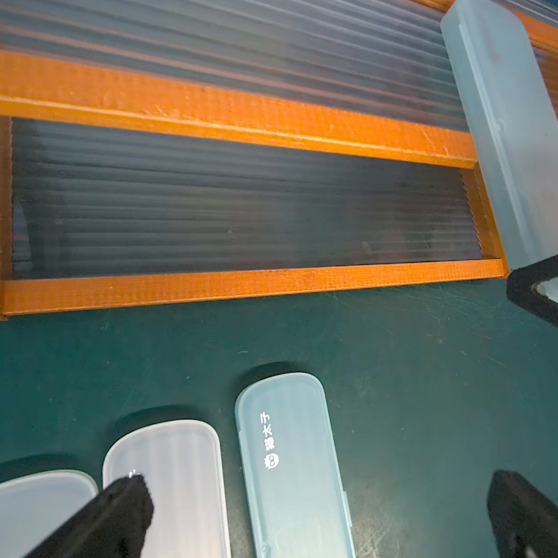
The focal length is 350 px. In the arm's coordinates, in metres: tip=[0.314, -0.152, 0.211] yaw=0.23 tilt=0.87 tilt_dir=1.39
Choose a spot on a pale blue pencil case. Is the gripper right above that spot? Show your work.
Pale blue pencil case: at (510, 127)
Where the gripper would land: (209, 430)
Gap right in the picture ≈ 0.143 m
Gap up in the picture ≈ 0.170 m
Picture right, in the arm's axes = (cos(yaw), sin(yaw)) = (cos(0.23), sin(0.23)) = (0.974, 0.228)
Picture up, in the arm's axes = (-sin(yaw), cos(yaw)) = (-0.228, 0.974)
Move = gap right × picture right + gap up × picture up = 0.143 × (0.974, 0.228) + 0.170 × (-0.228, 0.974) = (0.101, 0.198) m
New position = tip + move = (0.314, -0.152) + (0.101, 0.198) = (0.415, 0.046) m
Length of the move = √(0.101² + 0.198²) = 0.222 m
Lined up (within 0.02 m)? 0.222 ≥ 0.02, so no
